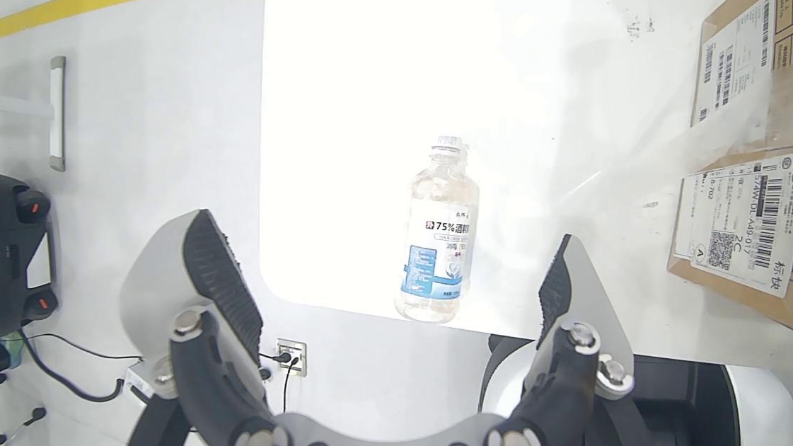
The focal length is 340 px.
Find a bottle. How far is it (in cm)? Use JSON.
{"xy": [443, 193], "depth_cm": 28.2}
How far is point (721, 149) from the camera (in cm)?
25.0
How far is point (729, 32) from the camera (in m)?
0.244
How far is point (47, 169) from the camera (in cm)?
138.5
